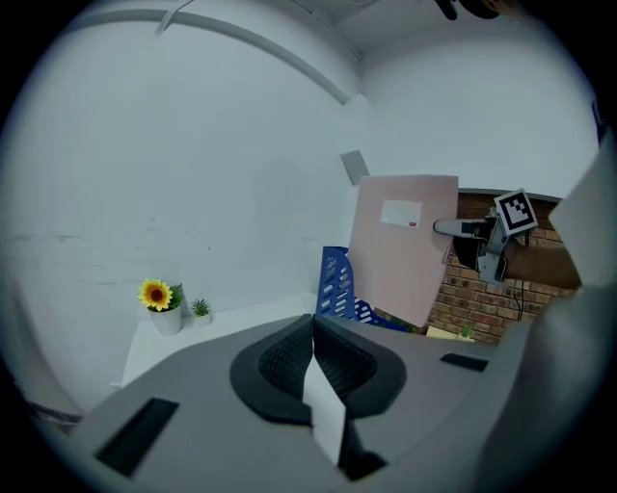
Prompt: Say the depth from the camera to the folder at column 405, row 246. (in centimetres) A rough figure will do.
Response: 29 centimeters

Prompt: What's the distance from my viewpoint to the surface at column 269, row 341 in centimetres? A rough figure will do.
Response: 7 centimeters

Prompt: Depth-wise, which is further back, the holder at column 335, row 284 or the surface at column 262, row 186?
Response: the surface at column 262, row 186

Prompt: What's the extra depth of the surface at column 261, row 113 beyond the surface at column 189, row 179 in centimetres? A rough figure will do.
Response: 11 centimeters

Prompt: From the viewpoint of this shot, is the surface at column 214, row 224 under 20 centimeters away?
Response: no

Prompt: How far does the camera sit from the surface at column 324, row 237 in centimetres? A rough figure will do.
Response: 83 centimeters

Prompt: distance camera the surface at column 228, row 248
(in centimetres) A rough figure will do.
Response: 50 centimeters

